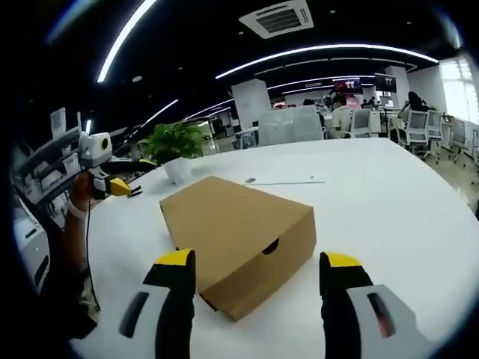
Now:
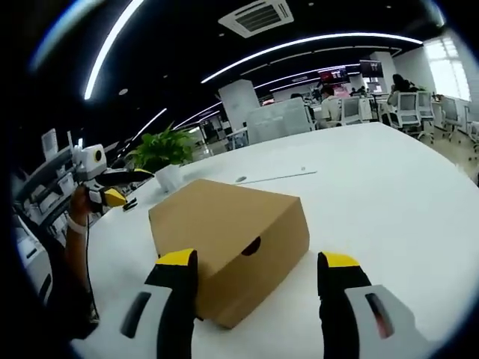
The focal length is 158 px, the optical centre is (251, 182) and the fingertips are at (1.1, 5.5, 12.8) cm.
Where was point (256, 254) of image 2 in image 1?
[272, 254]
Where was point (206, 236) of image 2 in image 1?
[220, 235]
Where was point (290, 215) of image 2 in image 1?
[303, 224]
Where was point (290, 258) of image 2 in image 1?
[295, 261]
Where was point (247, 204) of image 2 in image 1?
[263, 208]
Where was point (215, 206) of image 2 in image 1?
[230, 206]
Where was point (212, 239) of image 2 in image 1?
[226, 239]
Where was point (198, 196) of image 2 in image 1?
[211, 193]
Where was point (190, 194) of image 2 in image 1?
[203, 191]
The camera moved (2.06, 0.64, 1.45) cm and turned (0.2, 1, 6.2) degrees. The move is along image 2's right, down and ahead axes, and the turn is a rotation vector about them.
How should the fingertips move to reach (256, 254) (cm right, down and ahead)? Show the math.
In image 1: (272, 254)
Lens distortion: too large to triangulate
Estimated depth ≈ 12.9 cm
Right of the camera ≈ 0.5 cm
Down from the camera ≈ 6.4 cm
Offset = (right, down, depth) - fingertips = (0.5, 6.4, 12.9) - (1.1, 5.5, 12.8) = (-0.6, 0.9, 0.1) cm
Between the fingers? yes
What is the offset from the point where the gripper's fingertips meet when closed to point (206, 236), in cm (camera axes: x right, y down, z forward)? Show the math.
In image 1: (220, 235)
Lens distortion: too large to triangulate
Estimated depth ≈ 15.8 cm
Right of the camera ≈ -4.7 cm
Down from the camera ≈ 5.8 cm
Offset = (right, down, depth) - fingertips = (-4.7, 5.8, 15.8) - (1.1, 5.5, 12.8) = (-5.8, 0.3, 3.0) cm
Between the fingers? no
